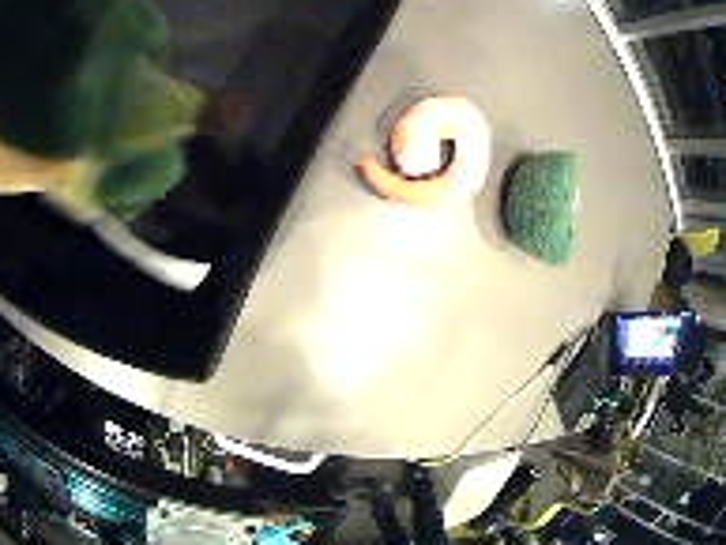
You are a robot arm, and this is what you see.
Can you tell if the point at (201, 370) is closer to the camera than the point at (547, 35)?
Yes.
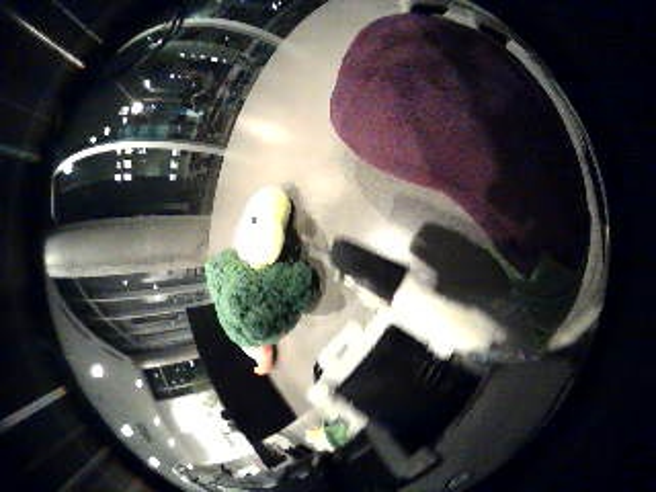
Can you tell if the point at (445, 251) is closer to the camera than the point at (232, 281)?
Yes.
